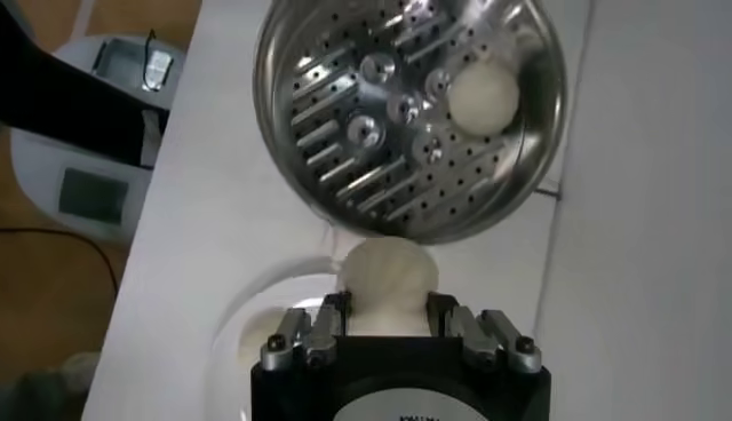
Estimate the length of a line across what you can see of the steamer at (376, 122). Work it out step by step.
True size: about 28.3 cm
Endpoints: (259, 122), (565, 122)
Size in the image = 565 - 259 = 306 px
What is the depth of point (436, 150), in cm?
41.6
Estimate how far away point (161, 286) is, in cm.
51.7
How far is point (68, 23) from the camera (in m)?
1.274
